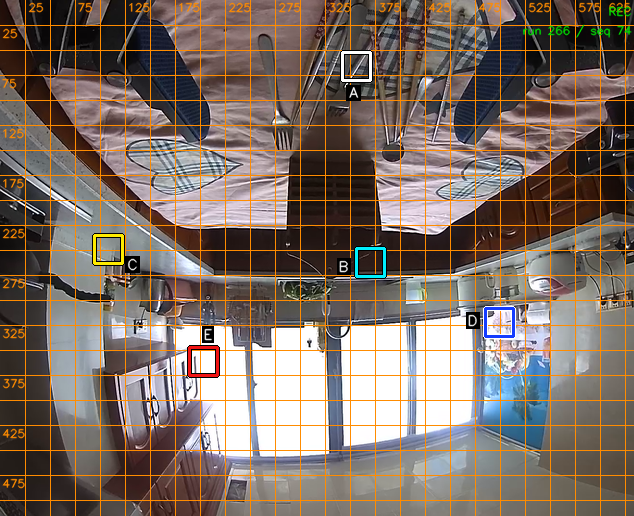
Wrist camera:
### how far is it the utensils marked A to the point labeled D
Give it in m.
2.52 meters

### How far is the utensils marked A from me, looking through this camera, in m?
0.25 meters

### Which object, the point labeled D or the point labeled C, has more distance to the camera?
The point labeled D

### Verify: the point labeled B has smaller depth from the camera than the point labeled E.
Yep

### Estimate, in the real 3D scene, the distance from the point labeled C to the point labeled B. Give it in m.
1.30 meters

